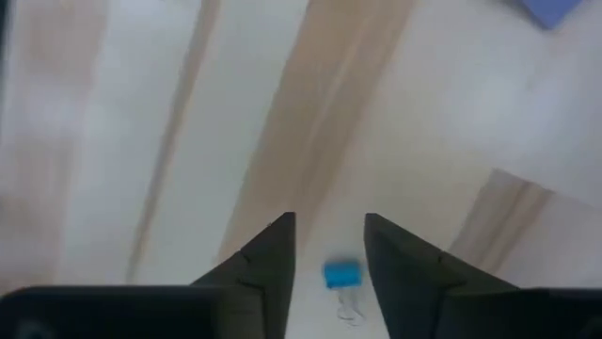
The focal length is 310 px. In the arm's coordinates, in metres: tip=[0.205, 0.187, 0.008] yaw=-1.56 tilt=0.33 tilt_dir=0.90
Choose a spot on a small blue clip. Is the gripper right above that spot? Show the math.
Small blue clip: at (340, 274)
Spot straight below the gripper: (339, 208)
Error right in the picture: about 0.002 m
Error up in the picture: about -0.029 m
Picture right, in the arm's axes = (cos(yaw), sin(yaw)) = (cos(-1.56), sin(-1.56)) = (0.011, -1.000)
Picture up, in the arm's axes = (-sin(yaw), cos(yaw)) = (1.000, 0.011)
Move = error right * picture right + error up * picture up = 0.002 * (0.011, -1.000) + (-0.029) * (1.000, 0.011) = (-0.029, -0.002) m
Target = tip + move = (0.205, 0.187) + (-0.029, -0.002) = (0.176, 0.185) m
Distance to move = sqrt((-0.029)^2 + (-0.002)^2) = 0.029 m
Lined up (within 0.02 m)? 0.029 >= 0.02, so no
